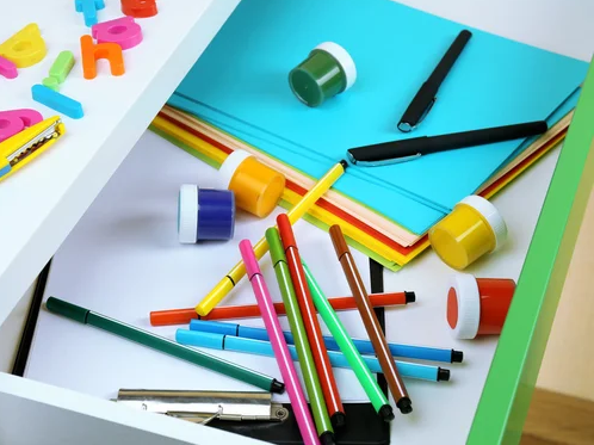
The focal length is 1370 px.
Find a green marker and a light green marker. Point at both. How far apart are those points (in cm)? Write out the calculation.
Green marker: at (164, 345), depth: about 77.9 cm
Light green marker: at (299, 335), depth: about 75.8 cm
Offset across the image: about 7.7 cm
Depth offset = 77.9 - 75.8 = 2.1 cm
Distance = sqrt(offset across the image^2 + depth offset^2) = sqrt(7.7^2 + 2.1^2) = 8.0 cm
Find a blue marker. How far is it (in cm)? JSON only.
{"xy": [332, 344], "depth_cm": 77.8}
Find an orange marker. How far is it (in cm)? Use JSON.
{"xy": [280, 308], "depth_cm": 79.8}
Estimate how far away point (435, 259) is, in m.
0.839
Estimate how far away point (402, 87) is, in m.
0.946
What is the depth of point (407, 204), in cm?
85.6
